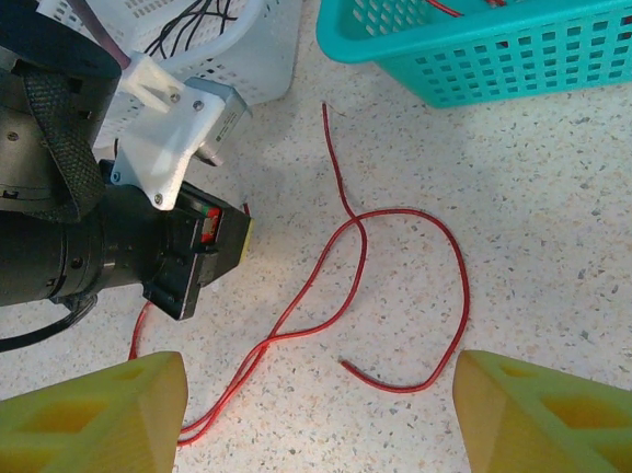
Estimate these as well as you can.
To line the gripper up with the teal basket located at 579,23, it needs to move 11.9 cm to the right.
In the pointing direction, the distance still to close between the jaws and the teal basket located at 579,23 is 14.4 cm.
